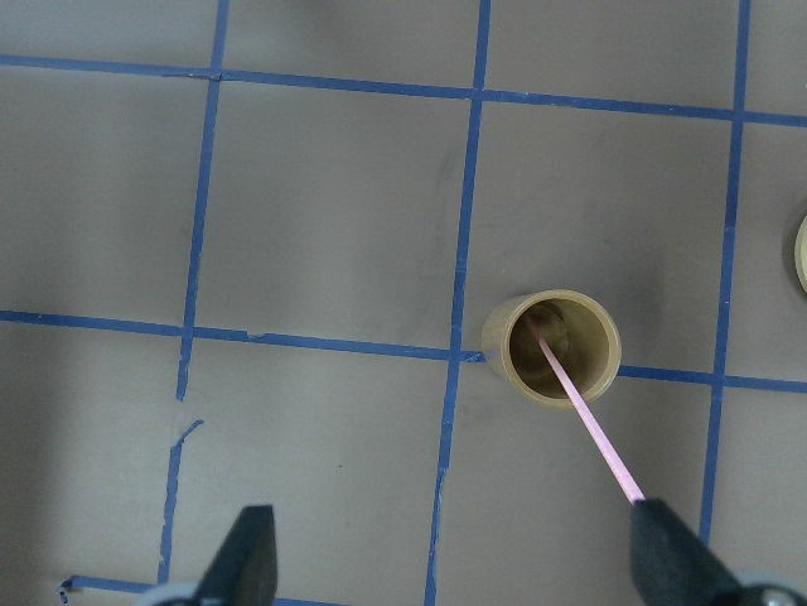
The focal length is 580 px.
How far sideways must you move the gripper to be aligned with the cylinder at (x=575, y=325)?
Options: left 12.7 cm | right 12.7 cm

right 12.7 cm

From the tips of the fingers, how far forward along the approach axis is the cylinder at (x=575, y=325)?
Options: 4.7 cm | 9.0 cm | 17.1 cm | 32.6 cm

32.6 cm

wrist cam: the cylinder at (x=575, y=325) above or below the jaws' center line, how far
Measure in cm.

up 1.0 cm

